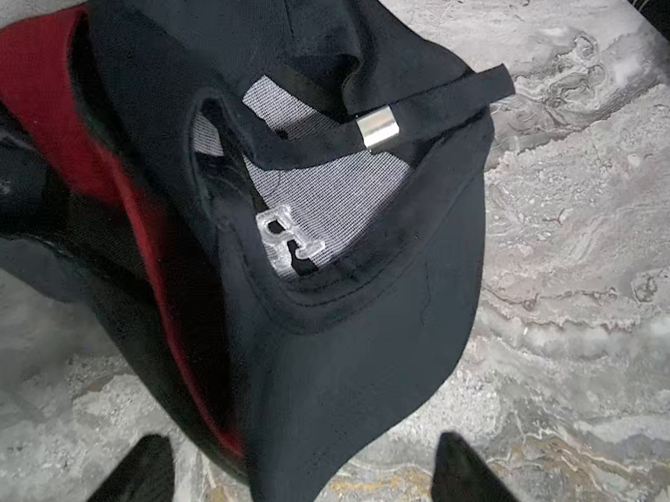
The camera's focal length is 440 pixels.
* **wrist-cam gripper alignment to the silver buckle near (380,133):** Right: 3.9 cm, then up: 2.0 cm
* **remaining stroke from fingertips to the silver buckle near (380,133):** 15.4 cm
